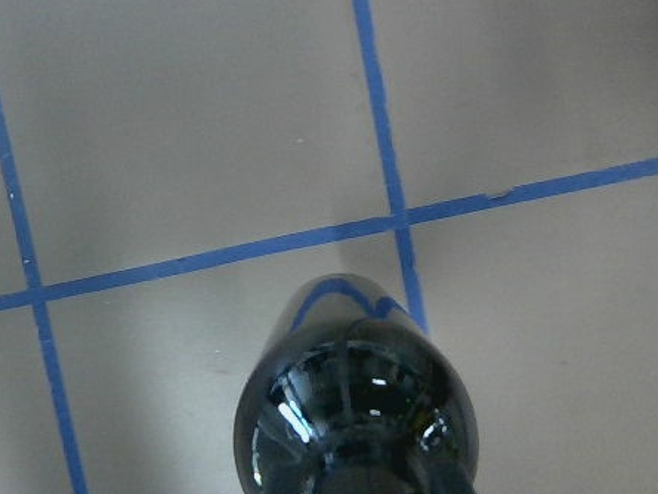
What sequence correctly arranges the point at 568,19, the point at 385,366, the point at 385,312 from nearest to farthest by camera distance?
1. the point at 385,366
2. the point at 385,312
3. the point at 568,19

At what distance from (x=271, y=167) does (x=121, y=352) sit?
156 mm

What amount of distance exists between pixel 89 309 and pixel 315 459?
12.55 inches

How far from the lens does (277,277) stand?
1.424 ft

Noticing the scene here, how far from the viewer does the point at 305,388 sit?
7.30 inches

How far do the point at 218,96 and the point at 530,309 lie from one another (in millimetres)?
235

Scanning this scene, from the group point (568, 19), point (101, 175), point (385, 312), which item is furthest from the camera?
point (101, 175)

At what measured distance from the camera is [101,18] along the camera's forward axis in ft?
1.402

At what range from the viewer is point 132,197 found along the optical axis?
17.17 inches

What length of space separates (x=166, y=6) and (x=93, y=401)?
25.9 centimetres

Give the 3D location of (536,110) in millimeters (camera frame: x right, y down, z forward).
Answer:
(125, -83, 415)

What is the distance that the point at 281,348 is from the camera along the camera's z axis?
20.3 cm

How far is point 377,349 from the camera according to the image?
193mm

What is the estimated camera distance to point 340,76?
0.421 metres

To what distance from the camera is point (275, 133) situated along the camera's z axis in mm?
426

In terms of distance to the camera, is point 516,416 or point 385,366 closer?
point 385,366

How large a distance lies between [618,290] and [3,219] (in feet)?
1.290

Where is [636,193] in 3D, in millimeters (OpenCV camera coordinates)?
(186, -33, 415)

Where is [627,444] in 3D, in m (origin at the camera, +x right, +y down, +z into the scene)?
(0.187, 0.123, 0.428)

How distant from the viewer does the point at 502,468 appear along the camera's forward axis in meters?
0.435

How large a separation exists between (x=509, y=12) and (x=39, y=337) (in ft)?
1.189

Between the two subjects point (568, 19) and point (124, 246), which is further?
point (124, 246)

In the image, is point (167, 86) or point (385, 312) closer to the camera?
point (385, 312)
